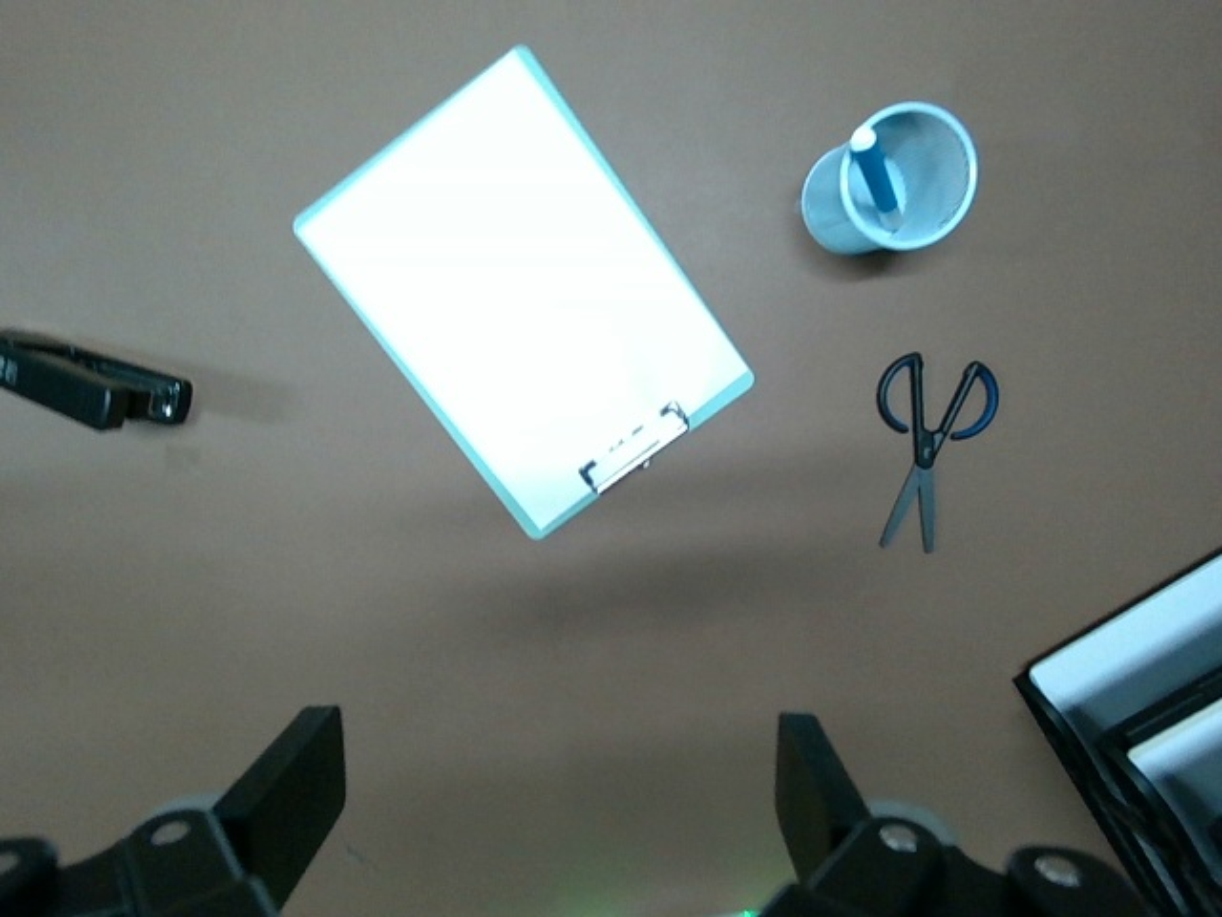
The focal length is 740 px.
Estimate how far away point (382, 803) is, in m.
0.639
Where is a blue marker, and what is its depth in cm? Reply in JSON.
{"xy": [863, 148], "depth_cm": 45.0}
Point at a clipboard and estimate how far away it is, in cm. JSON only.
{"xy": [489, 249], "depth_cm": 56.6}
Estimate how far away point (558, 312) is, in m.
0.574
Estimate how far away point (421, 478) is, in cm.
59.5
